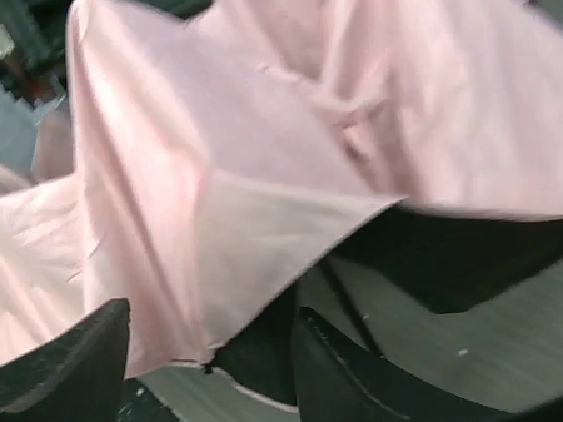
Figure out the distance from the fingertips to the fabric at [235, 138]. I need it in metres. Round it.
0.05m
